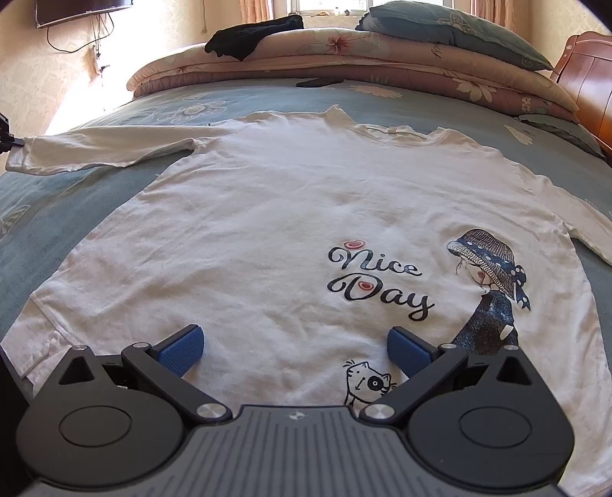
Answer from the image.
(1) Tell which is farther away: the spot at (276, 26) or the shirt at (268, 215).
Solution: the spot at (276, 26)
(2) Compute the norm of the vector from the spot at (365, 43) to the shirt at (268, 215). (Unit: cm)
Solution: 86.2 centimeters
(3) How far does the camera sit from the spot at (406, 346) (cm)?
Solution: 11.1 centimeters
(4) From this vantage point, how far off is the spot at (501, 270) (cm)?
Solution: 17.5 centimeters
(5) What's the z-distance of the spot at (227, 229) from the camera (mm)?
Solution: 222 millimeters
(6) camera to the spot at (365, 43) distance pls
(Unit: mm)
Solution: 707 millimeters
